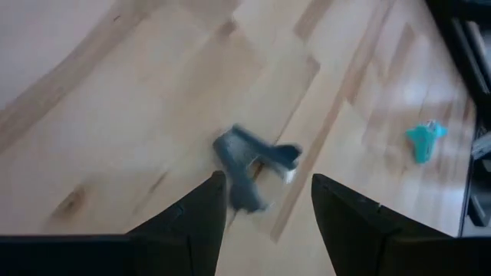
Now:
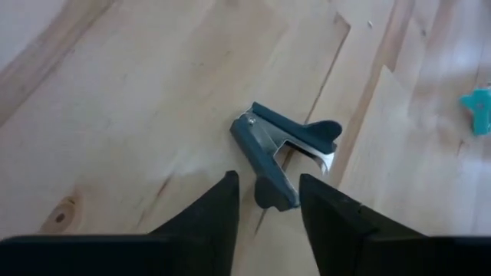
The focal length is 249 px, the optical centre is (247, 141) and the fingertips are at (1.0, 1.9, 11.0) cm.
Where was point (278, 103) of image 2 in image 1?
[256, 125]
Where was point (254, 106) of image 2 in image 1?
[234, 127]
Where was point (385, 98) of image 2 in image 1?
[343, 126]
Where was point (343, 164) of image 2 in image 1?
[303, 178]
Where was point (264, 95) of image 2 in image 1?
[243, 118]
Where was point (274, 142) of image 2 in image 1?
[248, 158]
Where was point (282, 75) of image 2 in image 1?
[260, 102]
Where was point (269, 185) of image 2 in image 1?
[241, 191]
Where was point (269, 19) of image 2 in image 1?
[251, 56]
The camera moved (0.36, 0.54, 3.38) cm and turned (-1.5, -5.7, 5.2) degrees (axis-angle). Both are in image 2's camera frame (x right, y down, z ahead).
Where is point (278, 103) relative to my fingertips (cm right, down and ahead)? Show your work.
Match in image 1: (256, 125)
Lens distortion: small
Corrected for the turn = (256, 125) rotated by (1.5, 5.7, -5.2) degrees = (279, 116)
Shift in y = 116 - 103 = 13 px
Pixels from centre = 116 - 141 = -25 px
Depth = (focal length · move down - pixels from centre · move ahead) / shift = (249 · 0.54 - (-25) · 3.38) / 13 = (134.46 - (-84.5)) / 13 = 218.96 / 13 = 16.8 cm
Right of the camera = (x - centre x) · depth / focal length = (278 - 247) · 16.8 / 249 = 2.1 cm
Down from the camera = (y - centre y) · depth / focal length = (103 - 141) · 16.8 / 249 = -2.6 cm
From the fingertips = (right, down, depth) - fingertips = (2.1, -2.6, 16.8) - (1.0, 1.9, 11.0) = (1.1, -4.5, 5.8) cm
Would the fingertips close on that exact spot? no
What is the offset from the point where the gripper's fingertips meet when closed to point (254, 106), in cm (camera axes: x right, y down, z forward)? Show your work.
Match in image 1: (234, 127)
Lens distortion: small
Corrected for the turn = (234, 127) rotated by (1.5, 5.7, -5.2) degrees = (257, 121)
Shift in y = 121 - 106 = 15 px
Pixels from centre = 121 - 141 = -20 px
Depth = (focal length · move down - pixels from centre · move ahead) / shift = (249 · 0.54 - (-20) · 3.38) / 15 = (134.46 - (-67.6)) / 15 = 202.06 / 15 = 13.5 cm
Right of the camera = (x - centre x) · depth / focal length = (254 - 247) · 13.5 / 249 = 0.4 cm
Down from the camera = (y - centre y) · depth / focal length = (106 - 141) · 13.5 / 249 = -1.9 cm
From the fingertips = (right, down, depth) - fingertips = (0.4, -1.9, 13.5) - (1.0, 1.9, 11.0) = (-0.6, -3.8, 2.5) cm
Would the fingertips close on that exact spot? no
